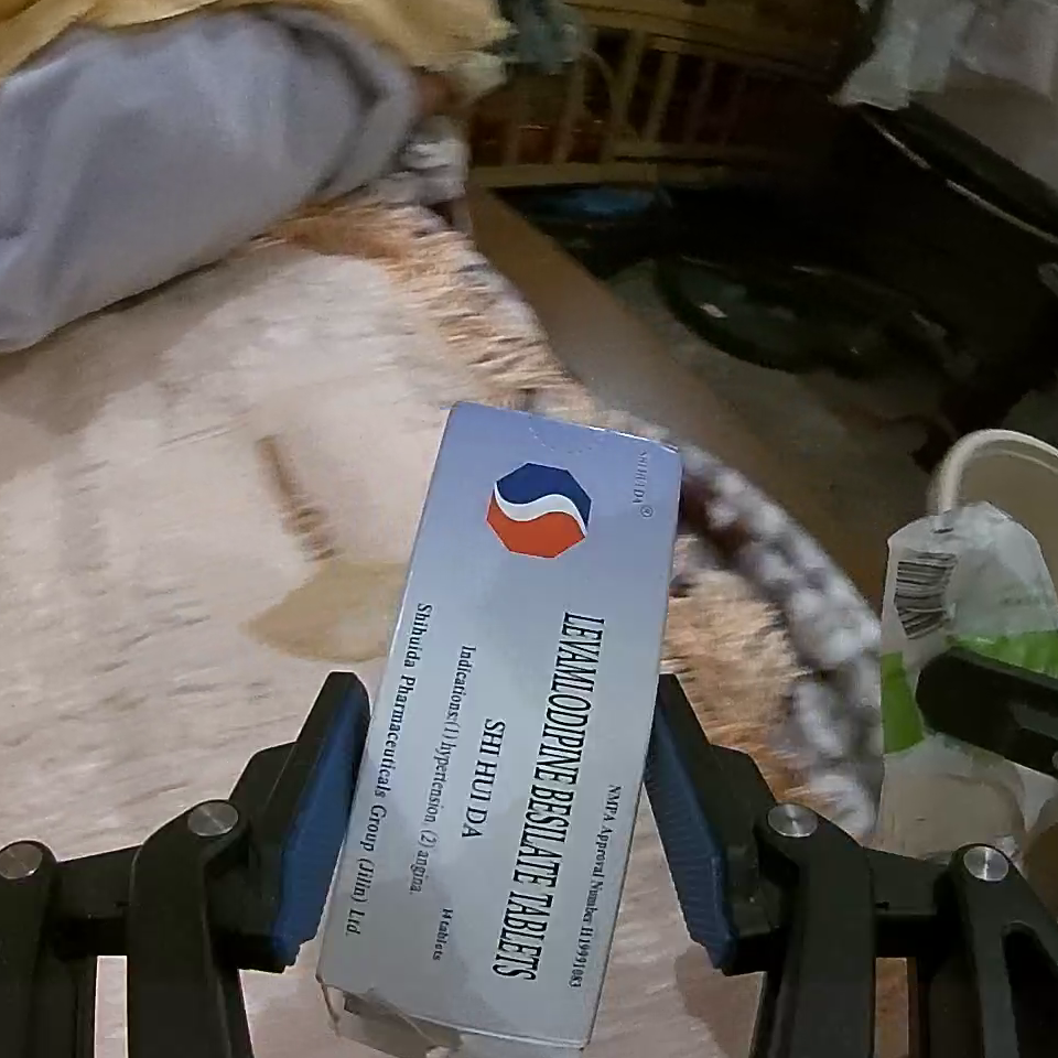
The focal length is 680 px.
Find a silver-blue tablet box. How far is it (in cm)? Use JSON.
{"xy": [527, 692], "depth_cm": 10.7}
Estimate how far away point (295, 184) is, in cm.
30.1
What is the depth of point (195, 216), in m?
0.265
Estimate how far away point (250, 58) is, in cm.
24.8
